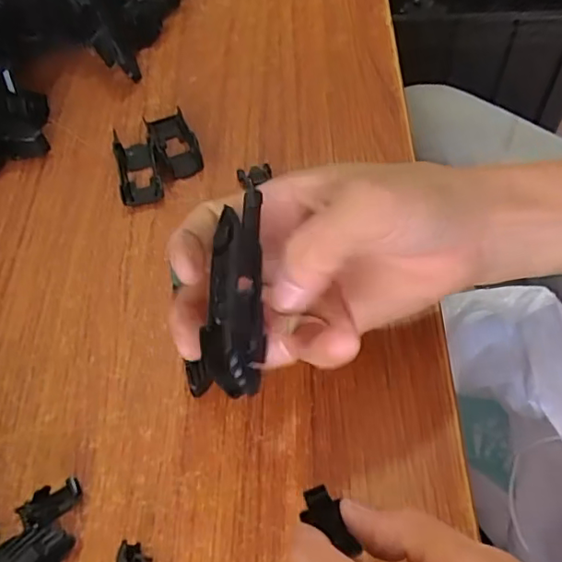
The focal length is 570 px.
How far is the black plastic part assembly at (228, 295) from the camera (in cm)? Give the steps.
Edge pixels: (267, 163), (224, 391)
True size ~ 8.1 cm
Size in pixels = sqrt((267 - 224)**2 + (391 - 163)**2) = 232 px
Depth = focal length * true size / size in pixels = 570 * 8.1 / 232 = 19.9 cm
